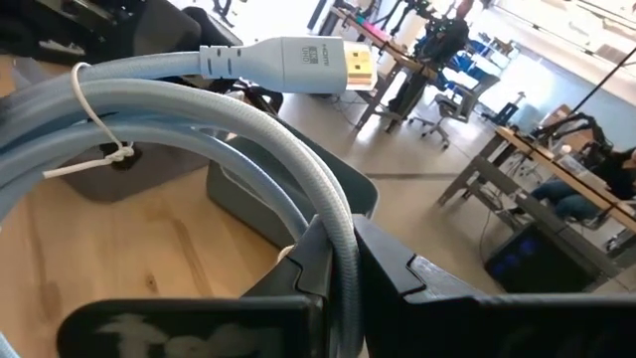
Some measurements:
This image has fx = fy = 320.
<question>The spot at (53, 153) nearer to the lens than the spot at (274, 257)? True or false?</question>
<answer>True</answer>
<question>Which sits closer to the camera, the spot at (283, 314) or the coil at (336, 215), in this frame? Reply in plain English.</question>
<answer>Of the spot at (283, 314) and the coil at (336, 215), nearest the camera position is the spot at (283, 314).</answer>
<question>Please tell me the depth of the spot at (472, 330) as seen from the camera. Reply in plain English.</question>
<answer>From the lens, the spot at (472, 330) is about 0.043 m away.</answer>
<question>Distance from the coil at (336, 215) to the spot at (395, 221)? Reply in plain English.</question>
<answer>The segment joining the spot at (395, 221) and the coil at (336, 215) has a length of 2.469 m.</answer>
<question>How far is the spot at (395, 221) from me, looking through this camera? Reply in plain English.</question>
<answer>Looking through the camera, the spot at (395, 221) is about 2.460 m away.</answer>
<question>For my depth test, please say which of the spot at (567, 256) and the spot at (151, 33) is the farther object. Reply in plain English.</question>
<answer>Of the spot at (567, 256) and the spot at (151, 33), the camera is farther from the spot at (567, 256).</answer>
